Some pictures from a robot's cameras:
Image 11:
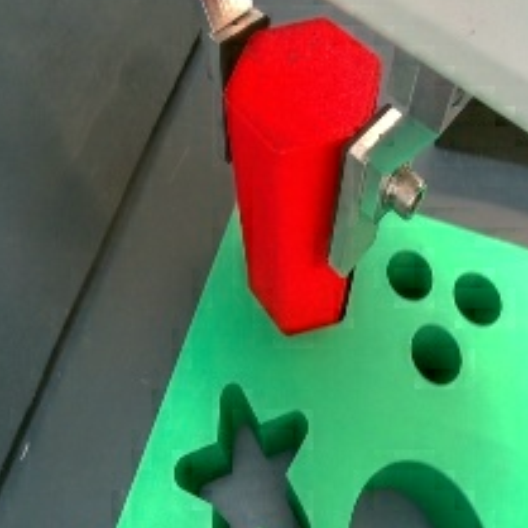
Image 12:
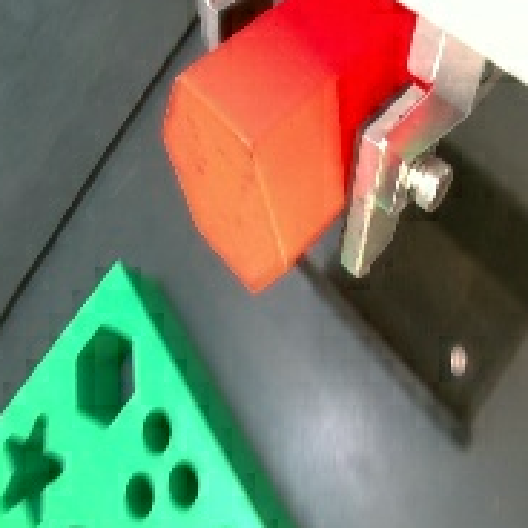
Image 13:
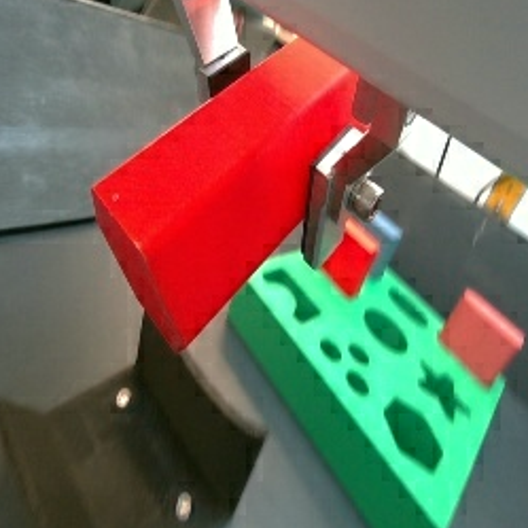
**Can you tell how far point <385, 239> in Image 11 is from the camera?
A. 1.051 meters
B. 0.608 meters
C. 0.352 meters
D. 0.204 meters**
D

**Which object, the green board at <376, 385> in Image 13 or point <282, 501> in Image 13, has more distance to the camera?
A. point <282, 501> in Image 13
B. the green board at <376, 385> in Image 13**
B

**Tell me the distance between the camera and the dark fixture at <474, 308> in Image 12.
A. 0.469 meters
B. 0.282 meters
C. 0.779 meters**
B

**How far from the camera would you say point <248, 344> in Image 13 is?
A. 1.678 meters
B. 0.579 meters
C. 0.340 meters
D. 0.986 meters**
C

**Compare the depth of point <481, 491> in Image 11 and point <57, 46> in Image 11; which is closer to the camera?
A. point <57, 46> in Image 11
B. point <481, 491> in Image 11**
B

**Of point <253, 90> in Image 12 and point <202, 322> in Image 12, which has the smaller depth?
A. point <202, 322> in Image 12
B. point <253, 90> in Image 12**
B

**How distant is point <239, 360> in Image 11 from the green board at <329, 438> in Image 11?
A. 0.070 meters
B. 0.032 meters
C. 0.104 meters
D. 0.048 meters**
D

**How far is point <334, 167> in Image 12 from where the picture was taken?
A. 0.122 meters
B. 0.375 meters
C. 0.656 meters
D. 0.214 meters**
A

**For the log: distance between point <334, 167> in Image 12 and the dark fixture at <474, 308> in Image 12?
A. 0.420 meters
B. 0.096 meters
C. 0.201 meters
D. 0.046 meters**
C

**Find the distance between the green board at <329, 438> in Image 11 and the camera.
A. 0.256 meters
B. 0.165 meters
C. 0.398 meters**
B

